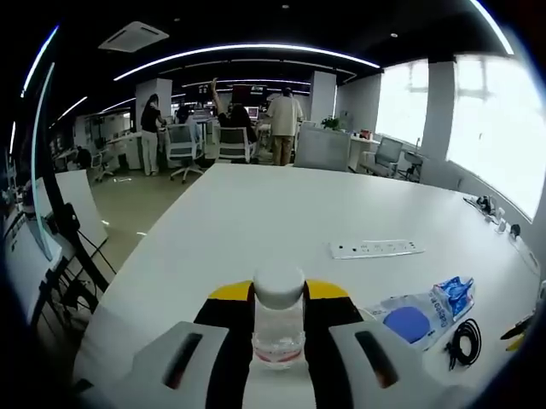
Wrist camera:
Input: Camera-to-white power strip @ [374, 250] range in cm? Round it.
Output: roughly 38 centimeters
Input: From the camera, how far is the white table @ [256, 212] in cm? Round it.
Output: roughly 50 centimeters
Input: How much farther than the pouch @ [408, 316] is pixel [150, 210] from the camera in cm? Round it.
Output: roughly 162 centimeters
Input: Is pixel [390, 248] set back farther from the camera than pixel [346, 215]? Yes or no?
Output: no
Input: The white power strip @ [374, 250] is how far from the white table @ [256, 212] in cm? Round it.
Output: roughly 33 centimeters
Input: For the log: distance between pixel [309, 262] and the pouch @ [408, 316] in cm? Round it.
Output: roughly 23 centimeters
